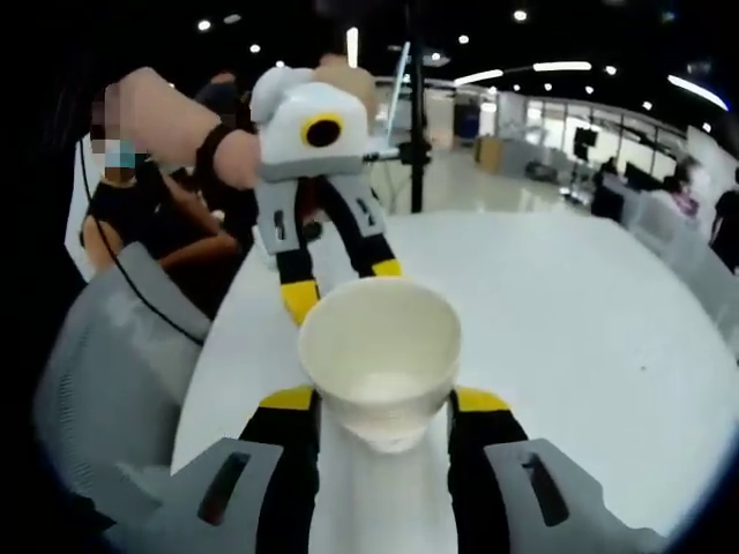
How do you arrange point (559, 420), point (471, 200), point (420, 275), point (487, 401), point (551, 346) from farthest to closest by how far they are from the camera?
point (471, 200)
point (420, 275)
point (551, 346)
point (559, 420)
point (487, 401)

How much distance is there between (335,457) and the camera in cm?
16.0

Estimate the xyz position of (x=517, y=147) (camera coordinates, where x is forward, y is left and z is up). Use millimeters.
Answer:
(3819, -2700, 2682)

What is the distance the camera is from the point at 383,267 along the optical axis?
6.60 inches

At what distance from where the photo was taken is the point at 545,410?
0.176m

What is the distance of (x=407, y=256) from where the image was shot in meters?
0.401

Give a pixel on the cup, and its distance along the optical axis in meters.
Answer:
[382, 358], 0.125 meters

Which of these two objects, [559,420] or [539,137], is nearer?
[559,420]

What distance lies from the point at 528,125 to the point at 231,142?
5.681 meters

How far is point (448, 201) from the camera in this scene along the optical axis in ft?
9.996

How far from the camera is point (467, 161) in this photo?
497.9 cm

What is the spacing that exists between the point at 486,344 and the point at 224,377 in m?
0.295

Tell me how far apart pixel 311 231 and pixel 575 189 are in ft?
17.050

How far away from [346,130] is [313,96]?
36 millimetres

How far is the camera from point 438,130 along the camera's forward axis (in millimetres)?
4604

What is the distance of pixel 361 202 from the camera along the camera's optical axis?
18.4cm

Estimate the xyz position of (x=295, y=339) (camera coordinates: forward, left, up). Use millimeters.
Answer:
(263, 101, -67)

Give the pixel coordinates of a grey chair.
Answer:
(110,369)

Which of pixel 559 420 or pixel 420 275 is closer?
pixel 559 420
